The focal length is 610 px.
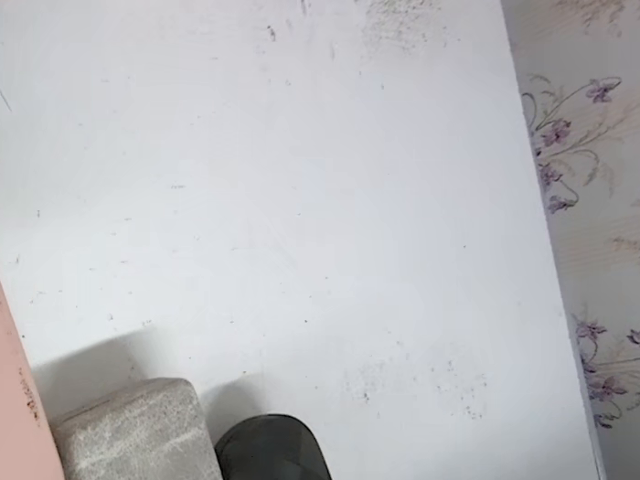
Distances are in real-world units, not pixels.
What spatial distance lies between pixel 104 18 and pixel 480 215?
0.34 m

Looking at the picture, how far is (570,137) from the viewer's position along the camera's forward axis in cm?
72.1

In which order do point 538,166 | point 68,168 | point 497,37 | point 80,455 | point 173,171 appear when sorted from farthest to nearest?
point 538,166 → point 497,37 → point 173,171 → point 68,168 → point 80,455

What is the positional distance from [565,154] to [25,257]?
59.4 cm

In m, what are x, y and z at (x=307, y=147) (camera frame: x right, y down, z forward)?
(-0.013, -0.051, 0.407)

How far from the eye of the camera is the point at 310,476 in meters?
0.30

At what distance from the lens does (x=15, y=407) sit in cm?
19.9

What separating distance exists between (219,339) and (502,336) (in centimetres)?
28.6

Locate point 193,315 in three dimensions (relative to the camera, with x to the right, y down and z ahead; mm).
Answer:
(-64, 36, 311)

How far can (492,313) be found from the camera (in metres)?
0.54

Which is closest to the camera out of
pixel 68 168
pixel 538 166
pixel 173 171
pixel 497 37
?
pixel 68 168

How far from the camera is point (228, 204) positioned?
346 millimetres

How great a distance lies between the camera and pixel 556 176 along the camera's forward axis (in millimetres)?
728

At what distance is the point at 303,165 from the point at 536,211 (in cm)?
28.6

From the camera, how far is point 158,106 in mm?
322

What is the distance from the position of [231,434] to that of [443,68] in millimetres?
353

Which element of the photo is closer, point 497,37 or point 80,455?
point 80,455

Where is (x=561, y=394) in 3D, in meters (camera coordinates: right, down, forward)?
(0.189, 0.127, 0.595)

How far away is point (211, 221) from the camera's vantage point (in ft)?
1.10

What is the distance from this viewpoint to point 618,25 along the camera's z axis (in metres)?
0.70

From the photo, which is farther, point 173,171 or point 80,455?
point 173,171

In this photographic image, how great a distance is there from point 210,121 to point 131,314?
0.12 m
